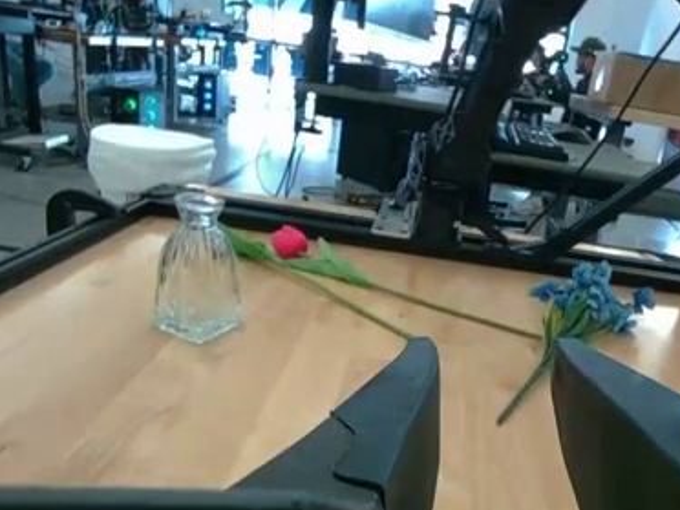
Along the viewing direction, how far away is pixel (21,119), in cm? 466.5
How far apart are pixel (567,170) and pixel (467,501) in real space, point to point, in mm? 1088
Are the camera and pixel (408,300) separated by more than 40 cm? yep
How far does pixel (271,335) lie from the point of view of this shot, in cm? 53.1
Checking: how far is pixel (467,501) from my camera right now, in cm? 34.2
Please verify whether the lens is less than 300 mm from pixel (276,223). nope
